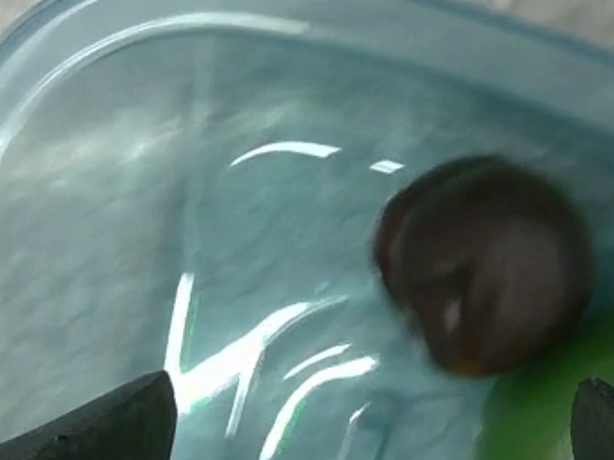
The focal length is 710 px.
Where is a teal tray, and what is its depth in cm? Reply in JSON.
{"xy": [69, 292], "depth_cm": 26.2}
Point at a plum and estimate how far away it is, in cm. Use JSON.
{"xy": [486, 263], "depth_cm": 18.9}
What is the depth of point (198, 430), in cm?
27.3
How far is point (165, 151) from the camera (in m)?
0.245
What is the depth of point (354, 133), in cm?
23.7
